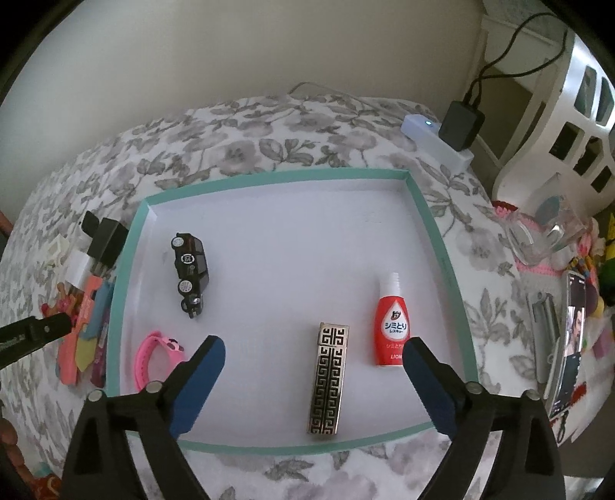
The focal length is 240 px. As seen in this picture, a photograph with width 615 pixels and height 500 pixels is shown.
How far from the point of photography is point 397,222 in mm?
222

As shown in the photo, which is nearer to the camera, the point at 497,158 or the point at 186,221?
the point at 186,221

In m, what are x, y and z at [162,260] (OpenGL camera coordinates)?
(-0.149, 0.010, -0.203)

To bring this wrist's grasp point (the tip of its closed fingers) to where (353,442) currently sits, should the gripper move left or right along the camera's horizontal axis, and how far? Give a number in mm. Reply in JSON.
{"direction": "right", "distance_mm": 27}

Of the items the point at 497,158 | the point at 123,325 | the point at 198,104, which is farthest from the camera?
the point at 198,104

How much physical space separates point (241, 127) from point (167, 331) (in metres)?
0.304

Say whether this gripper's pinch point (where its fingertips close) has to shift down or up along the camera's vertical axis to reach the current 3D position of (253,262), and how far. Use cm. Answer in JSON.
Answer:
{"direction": "up", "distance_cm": 4.4}

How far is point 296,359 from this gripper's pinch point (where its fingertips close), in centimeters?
4.9

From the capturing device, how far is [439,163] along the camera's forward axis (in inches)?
10.87

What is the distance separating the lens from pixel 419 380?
0.082 metres

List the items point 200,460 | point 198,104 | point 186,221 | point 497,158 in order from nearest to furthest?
point 200,460 < point 186,221 < point 497,158 < point 198,104

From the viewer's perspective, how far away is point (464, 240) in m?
0.218

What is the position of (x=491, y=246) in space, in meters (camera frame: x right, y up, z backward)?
(0.209, 0.028, -0.216)

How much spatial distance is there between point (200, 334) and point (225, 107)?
0.401 m

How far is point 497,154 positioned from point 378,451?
46.5 centimetres

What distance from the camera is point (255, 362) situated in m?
0.165

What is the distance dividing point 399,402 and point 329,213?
18.0cm

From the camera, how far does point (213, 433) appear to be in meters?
0.139

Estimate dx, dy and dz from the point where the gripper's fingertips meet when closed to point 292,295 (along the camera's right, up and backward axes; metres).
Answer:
(-0.016, 0.017, -0.059)

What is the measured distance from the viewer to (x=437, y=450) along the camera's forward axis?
131mm

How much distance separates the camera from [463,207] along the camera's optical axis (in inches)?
9.47

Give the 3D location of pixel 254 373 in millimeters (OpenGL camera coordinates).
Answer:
(-43, -76, -162)

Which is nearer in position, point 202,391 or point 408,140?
point 202,391

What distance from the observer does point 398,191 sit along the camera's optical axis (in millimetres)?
239

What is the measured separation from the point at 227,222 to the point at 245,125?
7.86 inches

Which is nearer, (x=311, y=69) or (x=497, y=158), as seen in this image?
(x=497, y=158)

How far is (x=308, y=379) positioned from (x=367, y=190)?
19.4 cm
